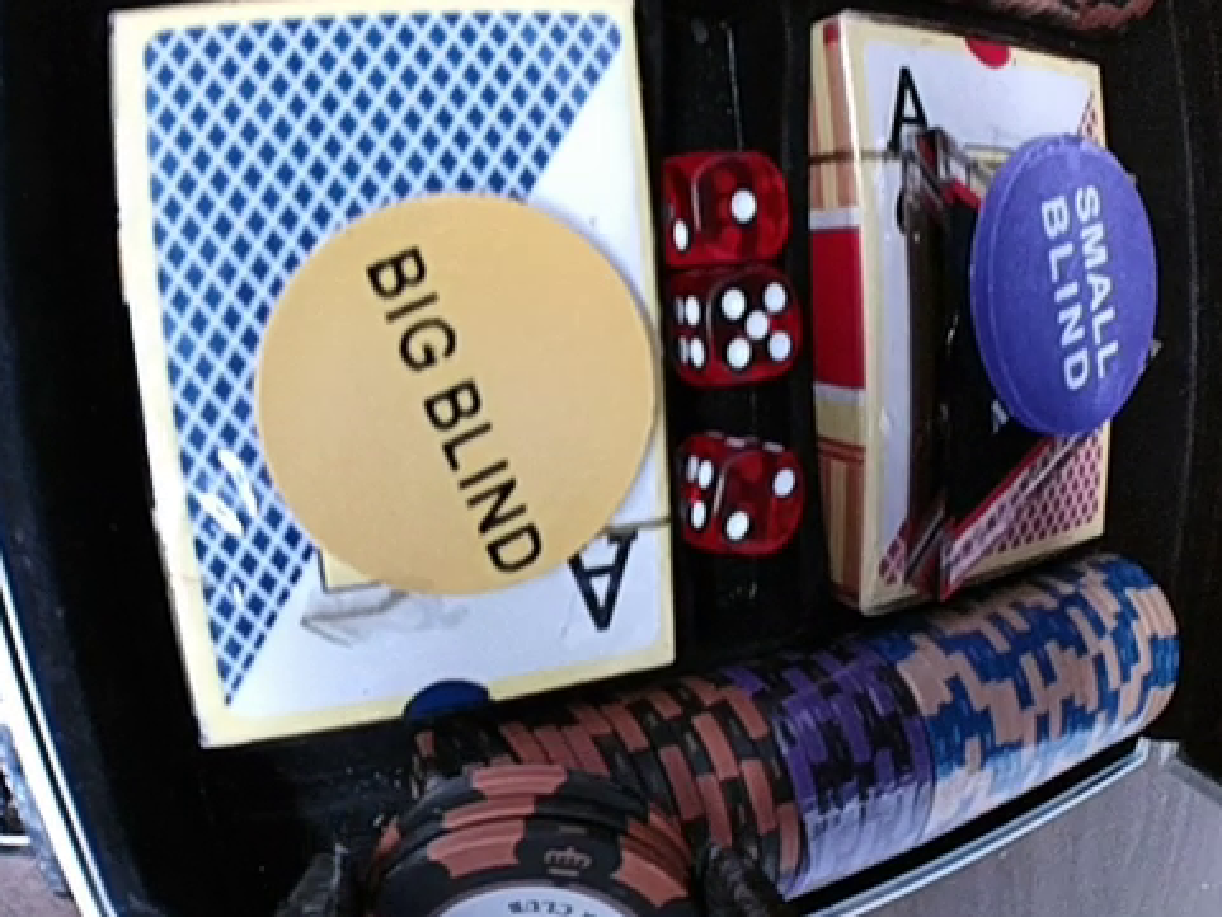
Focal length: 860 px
Question: I'm curious how wide the yellow disc is.
(A) 4.6 cm (B) 2.2 cm (C) 1.0 cm
Answer: A

Question: For this image, determine the depth of the yellow disc.
(A) 9.7 cm (B) 18.0 cm
Answer: A

